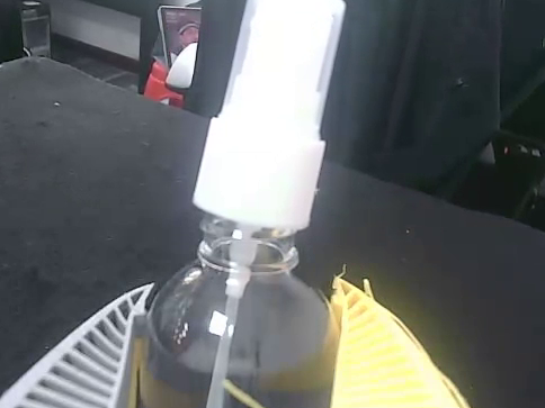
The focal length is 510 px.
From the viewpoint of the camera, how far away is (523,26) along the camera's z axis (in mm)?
593

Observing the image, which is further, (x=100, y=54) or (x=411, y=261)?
(x=100, y=54)

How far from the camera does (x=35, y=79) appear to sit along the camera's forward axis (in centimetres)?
55.0

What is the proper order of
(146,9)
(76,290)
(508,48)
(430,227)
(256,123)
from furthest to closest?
(146,9) > (508,48) > (430,227) > (76,290) > (256,123)

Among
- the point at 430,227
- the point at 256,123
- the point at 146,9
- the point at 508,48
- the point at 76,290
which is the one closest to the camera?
the point at 256,123

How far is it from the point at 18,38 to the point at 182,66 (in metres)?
1.276

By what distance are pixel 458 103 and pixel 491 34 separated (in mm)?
80

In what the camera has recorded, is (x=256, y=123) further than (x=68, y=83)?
No

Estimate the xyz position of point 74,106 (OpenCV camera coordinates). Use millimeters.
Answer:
(-204, -101, 515)

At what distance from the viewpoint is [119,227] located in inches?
14.57

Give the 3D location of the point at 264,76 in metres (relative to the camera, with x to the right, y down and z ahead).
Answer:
(-0.002, -0.025, 0.099)

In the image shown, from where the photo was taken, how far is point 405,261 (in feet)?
1.338

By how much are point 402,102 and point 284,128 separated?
549 millimetres

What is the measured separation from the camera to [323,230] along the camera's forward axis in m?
0.420

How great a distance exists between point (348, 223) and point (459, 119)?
26.8 cm

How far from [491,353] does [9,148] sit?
40.2 cm

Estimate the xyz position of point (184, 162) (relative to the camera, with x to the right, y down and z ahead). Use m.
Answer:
(-0.081, -0.038, 0.464)

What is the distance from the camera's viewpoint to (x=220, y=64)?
0.746 meters

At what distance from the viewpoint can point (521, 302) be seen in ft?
1.293

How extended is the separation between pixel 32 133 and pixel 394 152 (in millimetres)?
420

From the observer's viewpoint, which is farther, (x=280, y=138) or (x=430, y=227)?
(x=430, y=227)

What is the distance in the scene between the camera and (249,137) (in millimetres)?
99

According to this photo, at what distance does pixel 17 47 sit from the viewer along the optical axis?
2068mm
